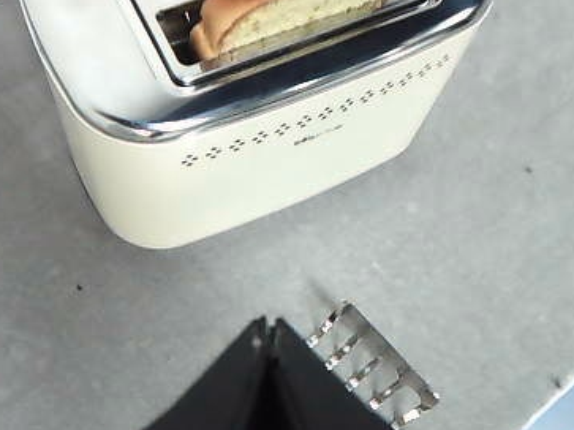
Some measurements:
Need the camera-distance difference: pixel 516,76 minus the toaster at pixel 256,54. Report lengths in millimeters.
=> Around 245 mm.
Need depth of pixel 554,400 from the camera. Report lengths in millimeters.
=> Around 500 mm.
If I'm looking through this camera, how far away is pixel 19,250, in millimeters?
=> Around 494 mm.
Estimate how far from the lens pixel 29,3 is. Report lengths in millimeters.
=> Around 357 mm.
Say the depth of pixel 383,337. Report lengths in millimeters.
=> Around 500 mm.
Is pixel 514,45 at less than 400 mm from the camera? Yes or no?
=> No.
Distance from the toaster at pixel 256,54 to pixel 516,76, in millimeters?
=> Around 321 mm.
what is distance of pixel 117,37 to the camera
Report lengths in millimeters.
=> Around 350 mm.
